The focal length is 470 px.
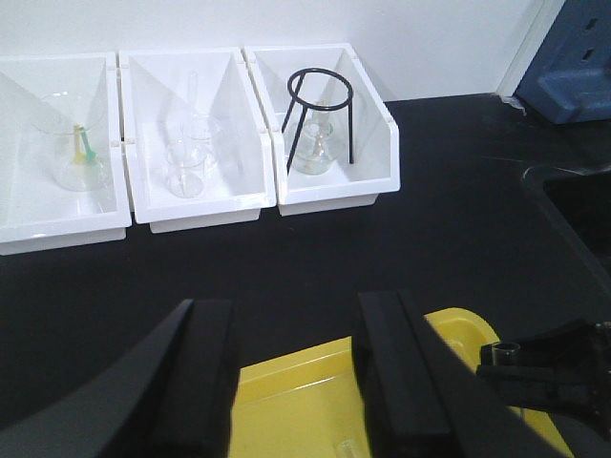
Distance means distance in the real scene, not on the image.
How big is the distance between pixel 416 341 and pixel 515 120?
2.618ft

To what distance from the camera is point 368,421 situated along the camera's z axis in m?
0.10

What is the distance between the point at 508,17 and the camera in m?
0.72

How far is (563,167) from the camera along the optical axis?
732mm

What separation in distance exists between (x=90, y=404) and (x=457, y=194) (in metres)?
0.65

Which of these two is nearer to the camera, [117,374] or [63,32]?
[117,374]

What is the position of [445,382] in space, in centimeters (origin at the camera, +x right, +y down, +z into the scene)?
(2.5, 2.9, 7.8)

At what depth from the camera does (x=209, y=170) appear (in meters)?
0.63

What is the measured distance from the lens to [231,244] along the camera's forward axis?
0.57 m

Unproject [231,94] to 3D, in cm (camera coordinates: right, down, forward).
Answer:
(-8.8, -15.4, 63.6)

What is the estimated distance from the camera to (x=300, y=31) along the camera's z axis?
0.65 metres

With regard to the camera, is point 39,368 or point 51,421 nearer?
point 51,421

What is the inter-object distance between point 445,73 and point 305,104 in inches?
13.65

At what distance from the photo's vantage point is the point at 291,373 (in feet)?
1.47

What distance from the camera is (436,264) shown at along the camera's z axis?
0.58m

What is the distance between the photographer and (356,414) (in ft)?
1.49

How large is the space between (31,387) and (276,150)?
0.34 m

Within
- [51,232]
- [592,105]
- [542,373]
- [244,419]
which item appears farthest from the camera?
[592,105]

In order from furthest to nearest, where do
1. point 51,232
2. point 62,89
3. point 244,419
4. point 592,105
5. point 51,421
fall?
point 592,105 > point 62,89 > point 51,232 > point 244,419 > point 51,421

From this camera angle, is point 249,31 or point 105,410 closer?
point 105,410

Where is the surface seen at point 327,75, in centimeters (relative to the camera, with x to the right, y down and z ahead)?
(4.0, -17.0, 60.4)

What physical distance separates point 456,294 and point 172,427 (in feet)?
1.74

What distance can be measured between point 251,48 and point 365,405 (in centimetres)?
60.3
